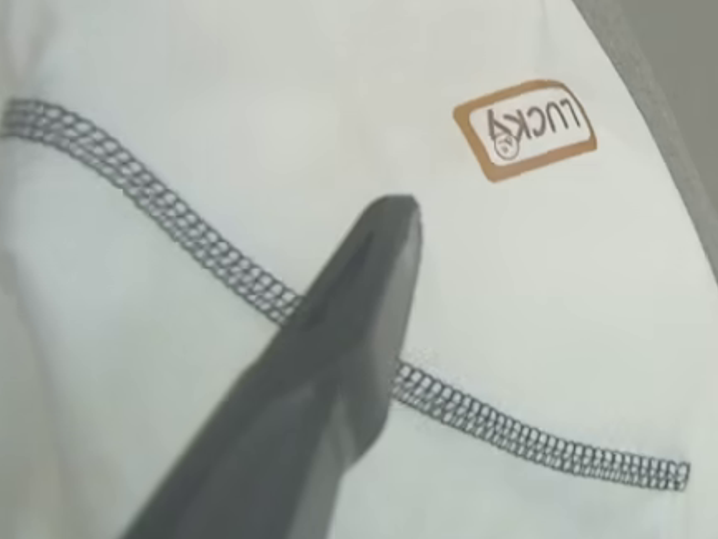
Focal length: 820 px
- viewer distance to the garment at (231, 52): 190mm
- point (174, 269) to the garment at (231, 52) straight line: 52mm
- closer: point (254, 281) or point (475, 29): point (254, 281)
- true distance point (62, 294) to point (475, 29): 115mm
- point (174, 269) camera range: 173mm
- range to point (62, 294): 165mm
